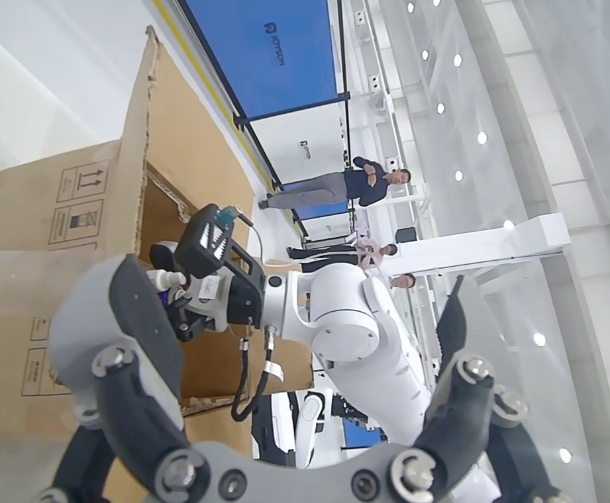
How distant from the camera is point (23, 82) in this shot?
1.153 feet

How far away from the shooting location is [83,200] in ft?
0.83

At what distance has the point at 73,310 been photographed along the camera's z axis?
0.276ft

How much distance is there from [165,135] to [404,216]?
6233 mm

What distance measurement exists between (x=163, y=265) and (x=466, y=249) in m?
5.34

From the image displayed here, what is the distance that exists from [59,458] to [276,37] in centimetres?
276.7

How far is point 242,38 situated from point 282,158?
5.113ft

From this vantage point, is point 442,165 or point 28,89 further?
point 442,165

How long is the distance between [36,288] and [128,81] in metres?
1.79

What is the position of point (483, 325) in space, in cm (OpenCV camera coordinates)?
(5.4, 2.3, 9.5)

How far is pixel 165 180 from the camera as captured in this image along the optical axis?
327 mm

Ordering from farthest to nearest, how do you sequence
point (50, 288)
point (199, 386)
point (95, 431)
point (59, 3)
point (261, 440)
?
point (261, 440) → point (59, 3) → point (199, 386) → point (50, 288) → point (95, 431)

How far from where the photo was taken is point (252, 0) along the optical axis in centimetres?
212.2

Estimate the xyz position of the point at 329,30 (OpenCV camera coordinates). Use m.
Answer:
(0.179, -1.639, 2.358)

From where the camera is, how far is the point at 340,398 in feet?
7.71

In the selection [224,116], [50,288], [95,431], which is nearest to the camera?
[95,431]

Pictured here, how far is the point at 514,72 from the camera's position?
4.38 m

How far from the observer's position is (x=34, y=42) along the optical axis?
40.53 inches

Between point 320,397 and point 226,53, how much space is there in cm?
277.0

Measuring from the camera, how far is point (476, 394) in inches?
2.97

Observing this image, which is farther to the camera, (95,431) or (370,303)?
(370,303)

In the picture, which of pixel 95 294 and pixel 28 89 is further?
pixel 28 89

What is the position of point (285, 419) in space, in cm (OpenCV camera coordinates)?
(-14.0, 121.4, 221.3)
